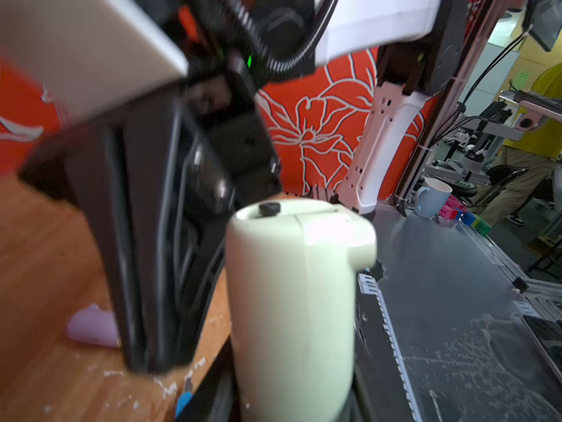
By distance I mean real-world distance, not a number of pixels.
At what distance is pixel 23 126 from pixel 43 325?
542 millimetres

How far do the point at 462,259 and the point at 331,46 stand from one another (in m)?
0.647

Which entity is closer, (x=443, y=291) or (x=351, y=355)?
(x=351, y=355)

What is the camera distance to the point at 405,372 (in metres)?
0.355

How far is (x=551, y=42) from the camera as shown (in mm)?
497

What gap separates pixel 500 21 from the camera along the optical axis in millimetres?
477

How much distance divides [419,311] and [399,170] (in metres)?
0.403

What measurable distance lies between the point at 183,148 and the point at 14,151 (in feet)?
2.613

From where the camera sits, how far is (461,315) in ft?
1.488

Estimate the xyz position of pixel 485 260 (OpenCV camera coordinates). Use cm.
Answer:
(55.7, 12.4, 61.2)

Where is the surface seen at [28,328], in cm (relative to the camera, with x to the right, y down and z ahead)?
(-32.8, 14.2, 33.1)

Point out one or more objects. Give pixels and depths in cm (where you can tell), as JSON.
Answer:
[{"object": "plug", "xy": [321, 217], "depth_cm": 6.4}, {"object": "pale green flashlight", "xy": [292, 292]}]

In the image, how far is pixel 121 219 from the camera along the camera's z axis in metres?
0.082

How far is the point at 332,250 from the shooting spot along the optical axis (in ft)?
0.202

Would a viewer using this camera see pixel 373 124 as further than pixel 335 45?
Yes

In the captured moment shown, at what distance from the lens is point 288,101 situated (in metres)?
0.655

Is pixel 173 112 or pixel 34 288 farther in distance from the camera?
pixel 34 288

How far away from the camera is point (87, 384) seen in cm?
29.3
